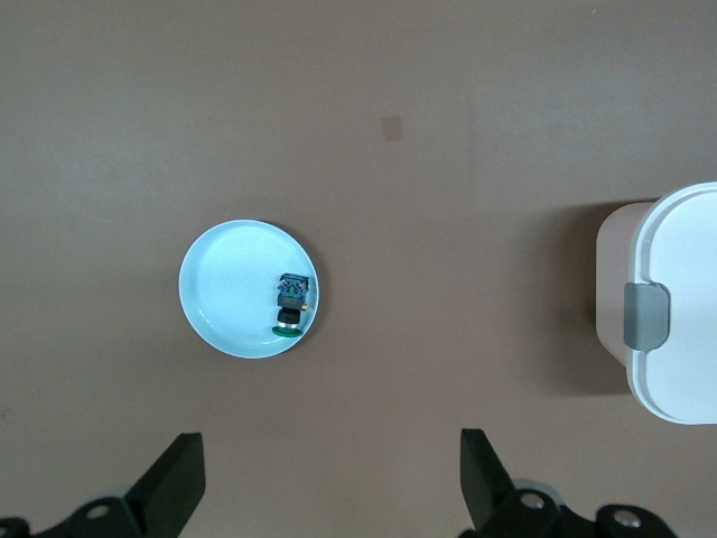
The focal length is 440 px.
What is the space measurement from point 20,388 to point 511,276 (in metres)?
0.710

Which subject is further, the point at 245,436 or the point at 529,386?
the point at 245,436

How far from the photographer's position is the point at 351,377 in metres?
0.594

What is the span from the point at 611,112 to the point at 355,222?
0.334 metres

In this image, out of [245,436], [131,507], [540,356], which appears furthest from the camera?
[245,436]

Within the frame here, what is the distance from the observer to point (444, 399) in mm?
591

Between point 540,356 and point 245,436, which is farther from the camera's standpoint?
point 245,436

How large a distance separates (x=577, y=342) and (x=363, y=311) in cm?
28.4

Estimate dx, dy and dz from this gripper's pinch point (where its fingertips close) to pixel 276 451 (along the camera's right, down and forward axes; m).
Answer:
(-0.113, 0.192, 0.456)

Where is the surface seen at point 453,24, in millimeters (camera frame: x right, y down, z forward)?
(107, -294, 508)

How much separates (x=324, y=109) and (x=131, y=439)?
541 millimetres

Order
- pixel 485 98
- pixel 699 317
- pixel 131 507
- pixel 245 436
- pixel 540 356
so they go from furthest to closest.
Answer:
pixel 245 436 → pixel 540 356 → pixel 485 98 → pixel 699 317 → pixel 131 507

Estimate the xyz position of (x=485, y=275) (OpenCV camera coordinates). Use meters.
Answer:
(0.159, 0.002, 0.558)

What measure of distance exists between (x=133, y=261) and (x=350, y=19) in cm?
41.6

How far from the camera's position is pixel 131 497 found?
0.114 meters

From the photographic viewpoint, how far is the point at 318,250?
1.854ft

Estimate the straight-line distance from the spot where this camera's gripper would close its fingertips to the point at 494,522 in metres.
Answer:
0.079

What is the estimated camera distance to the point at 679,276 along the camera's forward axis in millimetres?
396

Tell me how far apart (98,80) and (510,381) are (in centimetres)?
66.0

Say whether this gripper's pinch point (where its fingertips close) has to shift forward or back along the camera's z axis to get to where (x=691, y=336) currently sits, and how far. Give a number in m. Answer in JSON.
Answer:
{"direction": "forward", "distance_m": 0.241}

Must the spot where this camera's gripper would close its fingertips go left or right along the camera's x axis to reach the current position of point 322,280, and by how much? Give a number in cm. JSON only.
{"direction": "left", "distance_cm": 4.2}

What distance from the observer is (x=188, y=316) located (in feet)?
1.874

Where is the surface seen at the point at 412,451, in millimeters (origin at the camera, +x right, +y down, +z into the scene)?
(71, 249, 608)

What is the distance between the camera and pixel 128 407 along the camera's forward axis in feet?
2.039

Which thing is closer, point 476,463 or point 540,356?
point 476,463

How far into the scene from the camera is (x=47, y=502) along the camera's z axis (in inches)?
25.87

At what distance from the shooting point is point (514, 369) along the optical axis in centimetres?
57.8
